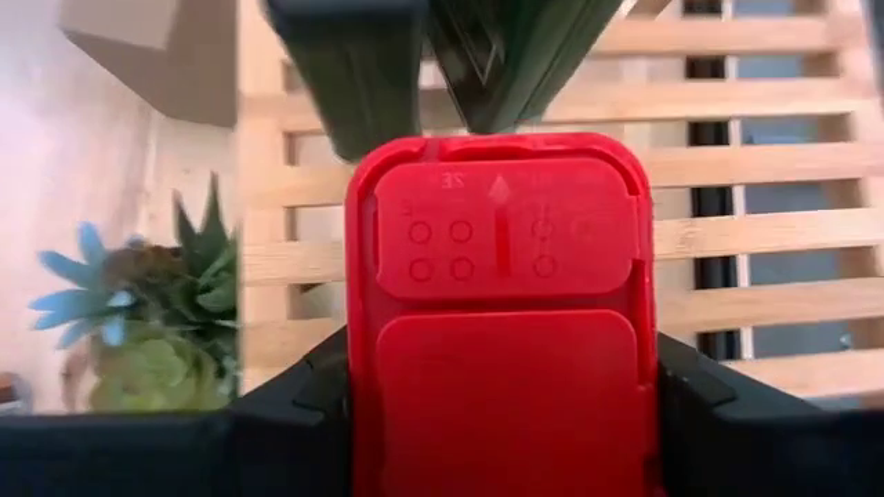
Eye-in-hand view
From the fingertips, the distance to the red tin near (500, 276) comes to 4.7 centimetres.
